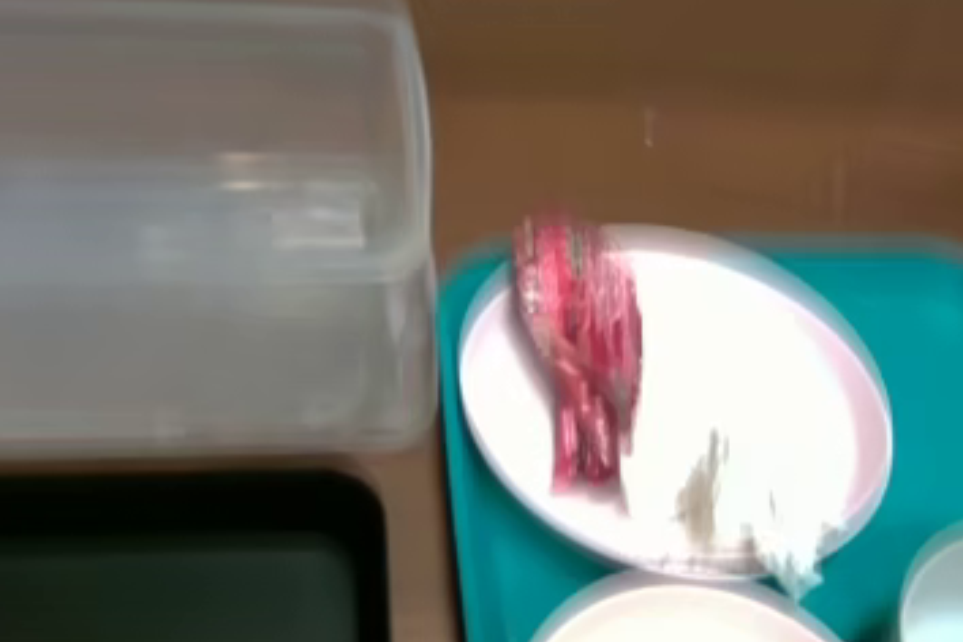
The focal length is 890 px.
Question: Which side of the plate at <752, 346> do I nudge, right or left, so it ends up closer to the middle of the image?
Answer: right

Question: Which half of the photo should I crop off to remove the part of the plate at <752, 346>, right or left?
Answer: right

